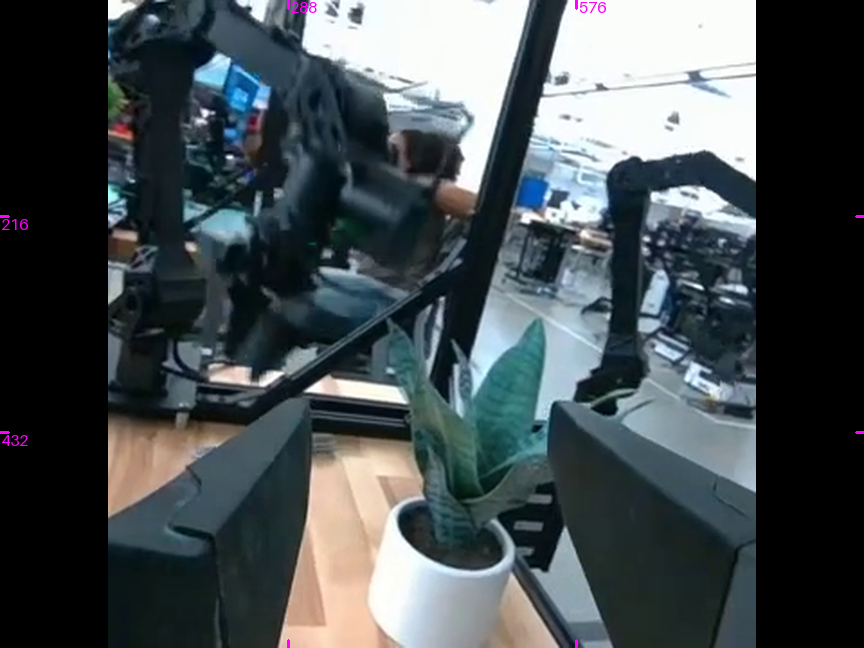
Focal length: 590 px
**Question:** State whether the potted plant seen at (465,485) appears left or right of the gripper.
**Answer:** right

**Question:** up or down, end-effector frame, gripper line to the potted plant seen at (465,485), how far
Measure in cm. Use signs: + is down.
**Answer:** 18.4

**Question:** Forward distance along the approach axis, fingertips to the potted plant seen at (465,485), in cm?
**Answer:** 24.6

